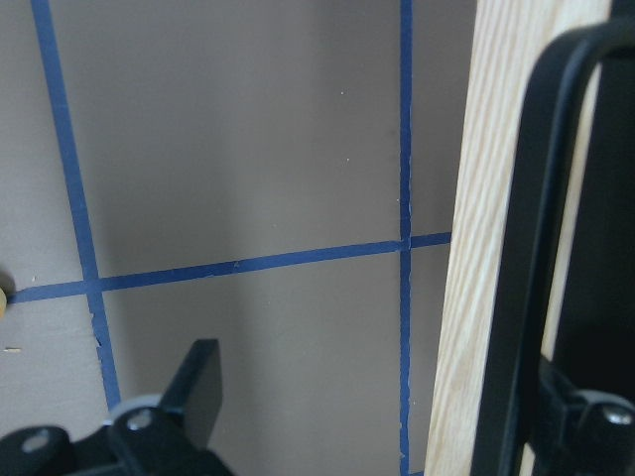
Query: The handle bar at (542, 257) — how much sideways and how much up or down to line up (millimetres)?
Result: right: 40 mm, up: 44 mm
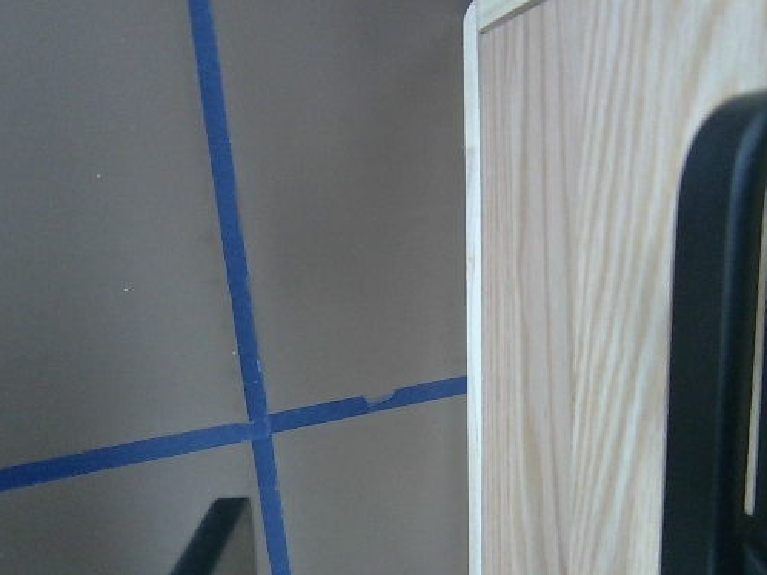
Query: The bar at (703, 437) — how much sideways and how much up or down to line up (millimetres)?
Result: right: 39 mm, up: 28 mm
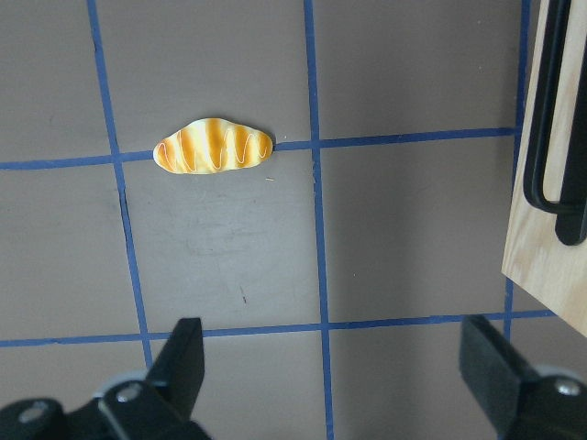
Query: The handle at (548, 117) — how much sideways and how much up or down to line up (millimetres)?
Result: right: 146 mm, up: 78 mm
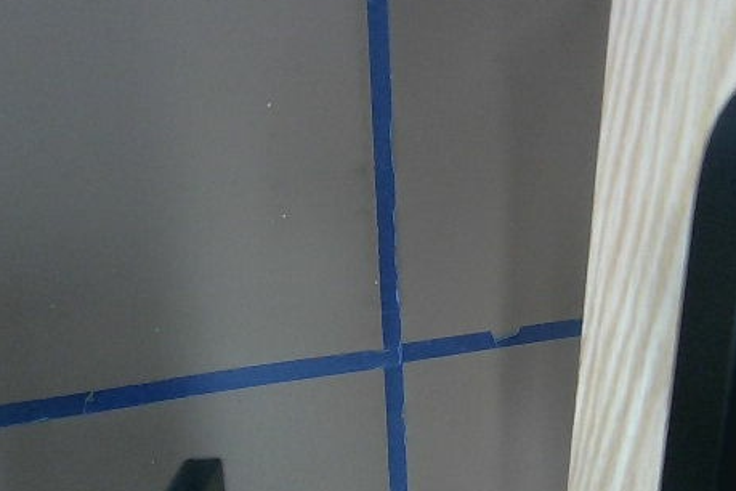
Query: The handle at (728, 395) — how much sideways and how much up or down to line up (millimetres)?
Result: right: 41 mm, up: 31 mm
